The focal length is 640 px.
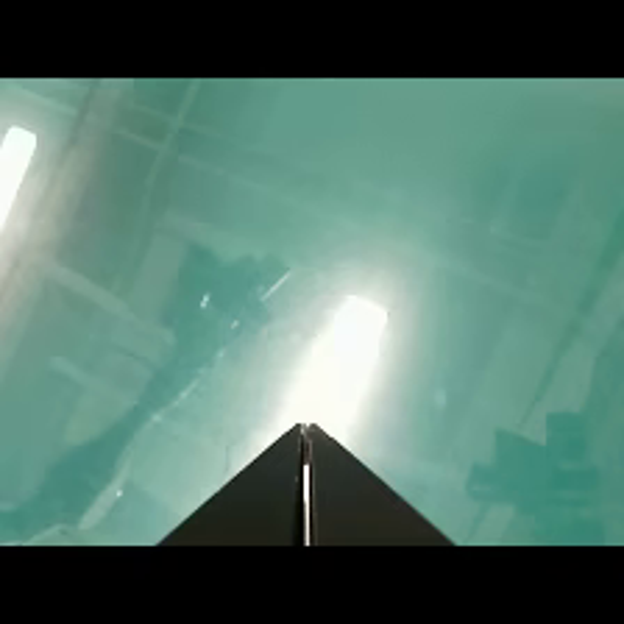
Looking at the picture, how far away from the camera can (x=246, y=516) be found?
0.113 meters

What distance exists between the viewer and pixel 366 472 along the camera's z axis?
0.436 ft

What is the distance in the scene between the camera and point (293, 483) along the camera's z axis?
12.9 centimetres

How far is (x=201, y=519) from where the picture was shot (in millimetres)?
112

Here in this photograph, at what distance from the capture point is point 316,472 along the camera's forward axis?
0.141 metres

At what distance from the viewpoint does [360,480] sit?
13.0cm

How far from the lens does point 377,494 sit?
124 mm

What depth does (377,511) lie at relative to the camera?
116 mm
